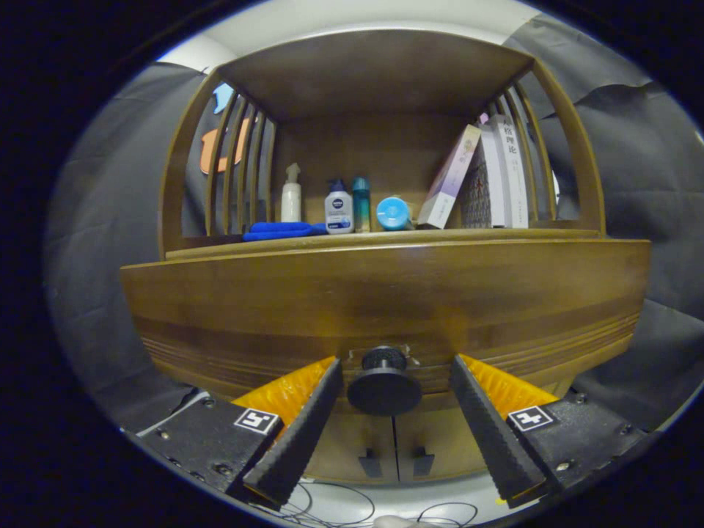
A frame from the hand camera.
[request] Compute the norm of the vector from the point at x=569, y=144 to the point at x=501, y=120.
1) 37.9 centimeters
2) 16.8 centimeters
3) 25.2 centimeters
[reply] 2)
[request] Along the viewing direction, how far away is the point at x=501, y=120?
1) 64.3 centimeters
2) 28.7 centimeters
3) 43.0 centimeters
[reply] 2)
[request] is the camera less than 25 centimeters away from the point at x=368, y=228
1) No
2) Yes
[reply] 1)
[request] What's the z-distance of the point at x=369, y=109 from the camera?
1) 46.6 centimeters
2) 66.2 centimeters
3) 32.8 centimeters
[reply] 1)
